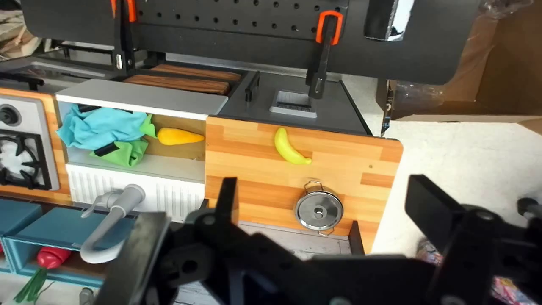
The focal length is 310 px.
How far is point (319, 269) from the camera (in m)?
0.086
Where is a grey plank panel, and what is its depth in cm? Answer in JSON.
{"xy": [291, 241], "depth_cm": 68.5}
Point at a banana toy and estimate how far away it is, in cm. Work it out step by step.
Position in the image: (288, 151)
Opposite edges: (275, 133), (302, 165)
Span in the image = sqrt((302 - 275)^2 + (165 - 133)^2) = 42 px
Physical span: about 8.3 cm
Distance from the camera = focal length * physical span / span in the image = 310 * 8.3 / 42 = 61.3 cm
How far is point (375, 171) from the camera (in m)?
0.633
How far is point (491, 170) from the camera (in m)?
1.248
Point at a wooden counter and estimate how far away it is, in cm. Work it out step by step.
Position in the image: (245, 165)
Opposite edges: (205, 169), (387, 197)
Span in the image = sqrt((387 - 205)^2 + (197 - 169)^2) = 184 px
Physical span: about 39.5 cm
Distance from the camera = focal length * physical span / span in the image = 310 * 39.5 / 184 = 66.5 cm
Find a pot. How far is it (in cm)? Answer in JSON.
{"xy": [319, 210], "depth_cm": 64.6}
